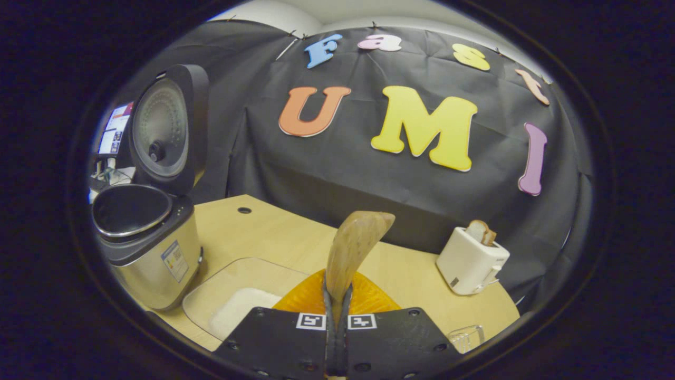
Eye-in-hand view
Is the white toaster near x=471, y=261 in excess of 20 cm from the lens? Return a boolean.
True

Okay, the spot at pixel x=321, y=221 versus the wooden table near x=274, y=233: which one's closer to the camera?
The wooden table near x=274, y=233

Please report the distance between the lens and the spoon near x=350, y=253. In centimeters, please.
9.8 cm

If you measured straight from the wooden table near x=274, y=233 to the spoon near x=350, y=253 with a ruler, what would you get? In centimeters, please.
42.7 cm

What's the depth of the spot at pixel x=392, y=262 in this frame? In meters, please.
0.456 m

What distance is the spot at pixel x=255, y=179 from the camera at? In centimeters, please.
82.7 cm

